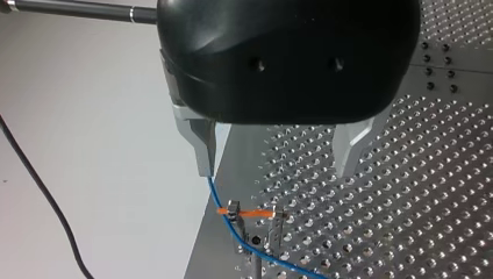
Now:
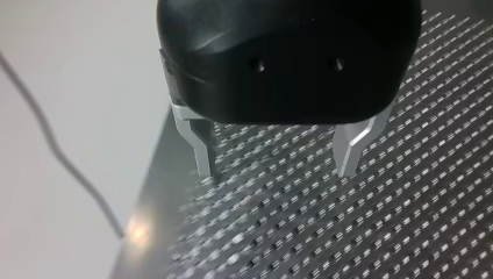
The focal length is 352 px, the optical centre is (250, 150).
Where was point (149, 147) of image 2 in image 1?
[183, 256]
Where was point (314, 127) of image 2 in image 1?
[370, 231]
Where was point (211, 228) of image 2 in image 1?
out of view
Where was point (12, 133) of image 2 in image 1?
[37, 240]
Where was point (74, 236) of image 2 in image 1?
out of view
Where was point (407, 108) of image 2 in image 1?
[475, 208]
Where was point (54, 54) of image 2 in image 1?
[90, 154]
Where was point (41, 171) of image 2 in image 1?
out of view
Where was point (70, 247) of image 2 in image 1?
out of view
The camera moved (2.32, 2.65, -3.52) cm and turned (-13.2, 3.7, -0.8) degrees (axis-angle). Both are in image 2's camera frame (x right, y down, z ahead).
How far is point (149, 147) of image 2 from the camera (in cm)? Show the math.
In image 1: (183, 256)
Lens distortion: small
With the camera's turn undone = (183, 256) rotated by (13.2, -3.7, 0.8) degrees = (161, 172)
Disparity in y = 172 − 147 = 25 px
Pixels from centre = 172 − 150 = 22 px
Depth = (focal length × move down − pixels from centre × move ahead) / disparity = (352 × 2.65 − 22 × (-3.52)) / 25 = (932.8 − (-77.44)) / 25 = 1010.24 / 25 = 40.4 cm
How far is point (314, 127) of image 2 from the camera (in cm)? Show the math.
In image 1: (370, 231)
Lens distortion: small
With the camera's turn undone = (370, 231) rotated by (13.2, -3.7, 0.8) degrees = (342, 149)
Disparity in x = 342 − 314 = 28 px
Pixels from centre = 342 − 250 = 92 px
Depth = (focal length × move right − pixels from centre × move ahead) / disparity = (352 × 2.32 − 92 × (-3.52)) / 28 = (816.64 − (-323.84)) / 28 = 1140.48 / 28 = 40.7 cm
